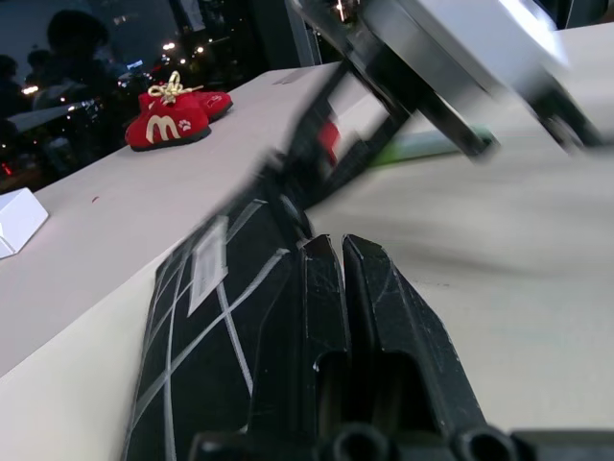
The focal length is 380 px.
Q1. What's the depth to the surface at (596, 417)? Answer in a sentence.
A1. The depth is 0.127 m.

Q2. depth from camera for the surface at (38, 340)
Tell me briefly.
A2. 0.248 m, roughly.

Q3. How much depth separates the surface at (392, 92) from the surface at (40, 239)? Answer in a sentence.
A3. I'd say 0.249 m.

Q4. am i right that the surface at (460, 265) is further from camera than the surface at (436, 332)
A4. Yes

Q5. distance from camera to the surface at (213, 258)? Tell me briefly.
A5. Close to 0.170 m.

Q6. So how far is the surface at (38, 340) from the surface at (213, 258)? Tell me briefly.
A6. Somewhere around 0.169 m.

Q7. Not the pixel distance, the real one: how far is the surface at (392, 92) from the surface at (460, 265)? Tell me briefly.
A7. Just about 0.101 m.

